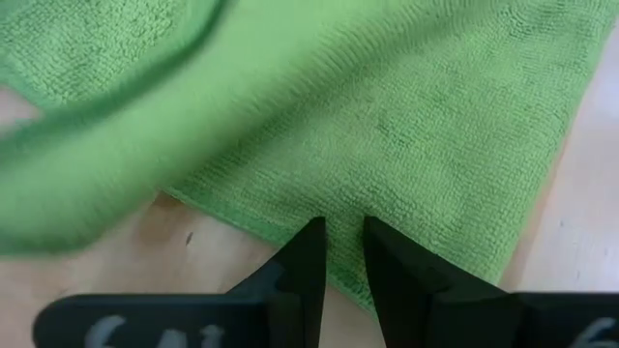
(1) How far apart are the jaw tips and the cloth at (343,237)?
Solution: The fingertips are 1.1 cm from the cloth at (343,237).
